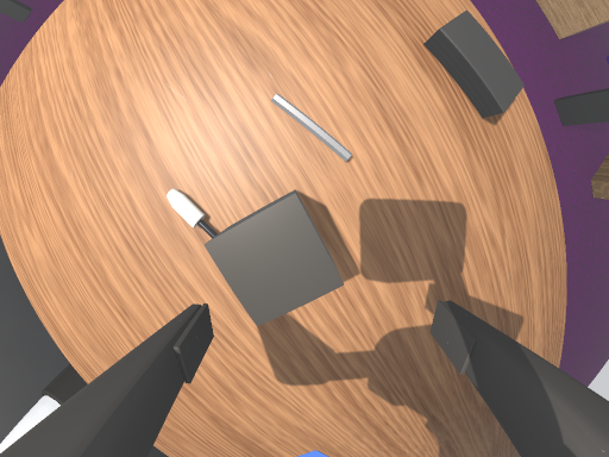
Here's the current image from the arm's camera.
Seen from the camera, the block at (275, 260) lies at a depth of 101 mm.
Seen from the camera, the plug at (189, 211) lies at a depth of 129 mm.
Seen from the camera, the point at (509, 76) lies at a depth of 105 mm.
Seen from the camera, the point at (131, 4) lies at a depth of 106 mm.
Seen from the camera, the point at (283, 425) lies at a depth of 174 mm.
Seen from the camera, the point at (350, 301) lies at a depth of 152 mm.
